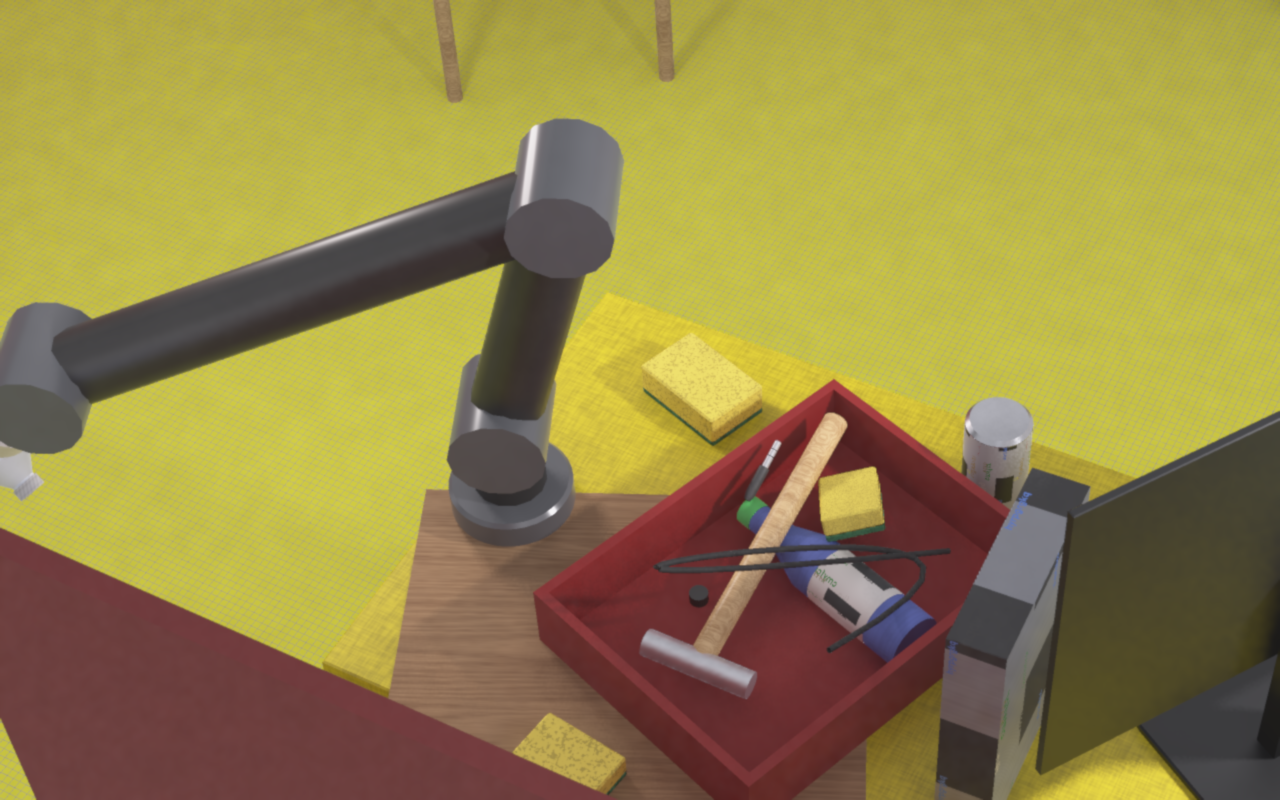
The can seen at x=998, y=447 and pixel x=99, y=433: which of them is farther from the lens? Pixel x=99, y=433, it's more distant.
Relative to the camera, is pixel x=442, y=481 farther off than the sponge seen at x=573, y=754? yes
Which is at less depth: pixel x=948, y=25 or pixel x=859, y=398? Pixel x=859, y=398 is closer to the camera.
